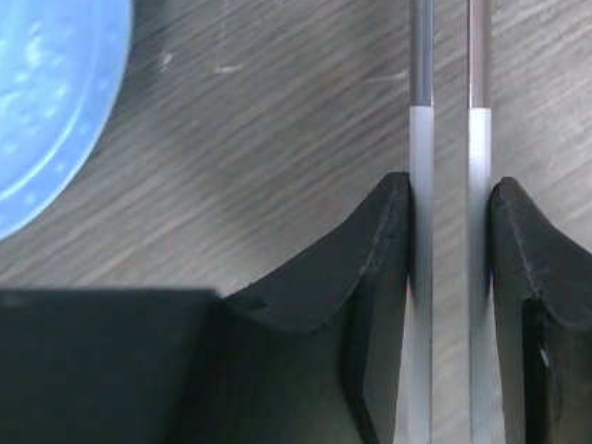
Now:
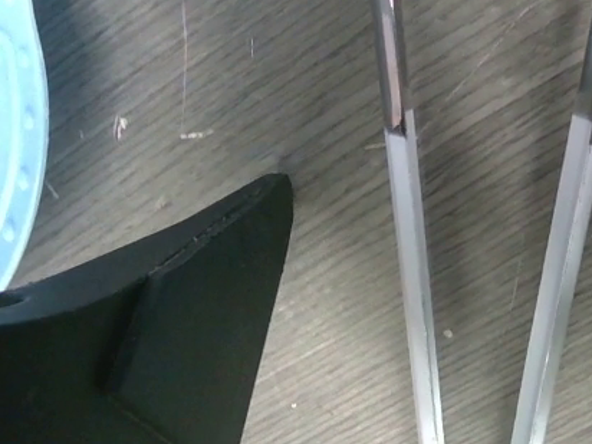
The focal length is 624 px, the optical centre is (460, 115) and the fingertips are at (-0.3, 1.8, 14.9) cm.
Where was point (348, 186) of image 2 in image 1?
[350, 112]
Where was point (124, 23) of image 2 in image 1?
out of view
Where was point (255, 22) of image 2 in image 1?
out of view
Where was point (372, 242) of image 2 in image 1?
[367, 159]
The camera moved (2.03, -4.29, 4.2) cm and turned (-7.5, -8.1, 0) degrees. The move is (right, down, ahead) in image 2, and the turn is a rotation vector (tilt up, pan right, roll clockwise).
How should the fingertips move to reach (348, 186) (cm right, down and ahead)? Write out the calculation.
Match in image 1: (350, 112)
Lens distortion: small
With the camera's turn undone = (350, 112) rotated by (7.5, 8.1, 0) degrees = (439, 30)
Disparity in y = 30 − 186 = -156 px
Pixels from centre = 30 − 115 = -85 px
Depth = (focal length × move down − pixels from centre × move ahead) ÷ disparity = (624 × (-4.29) − (-85) × 4.2) ÷ (-156) = (-2676.96 − (-357)) ÷ (-156) = -2319.96 ÷ (-156) = 14.9 cm
Right of the camera = (x − centre x) × depth ÷ focal length = (348 − 460) × 14.9 ÷ 624 = -2.7 cm
Down from the camera = (y − centre y) × depth ÷ focal length = (186 − 115) × 14.9 ÷ 624 = 1.7 cm
Offset = (right, down, depth) − fingertips = (-2.7, 1.7, 14.9) − (-0.3, 1.8, 14.9) = (-2.4, -0.1, 0.0) cm
Between the fingers? maybe
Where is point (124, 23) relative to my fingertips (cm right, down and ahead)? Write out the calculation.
Match in image 1: out of view, so can't triangulate
Estimated depth ≈ 14.1 cm
Right of the camera = (x − centre x) × depth ÷ focal length = (124 − 460) × 14.1 ÷ 624 = -7.6 cm
Down from the camera = (y − centre y) × depth ÷ focal length = (23 − 115) × 14.1 ÷ 624 = -2.1 cm
Offset = (right, down, depth) − fingertips = (-7.6, -2.1, 14.1) − (-0.3, 1.8, 14.9) = (-7.3, -3.9, -0.8) cm
Between the fingers? no
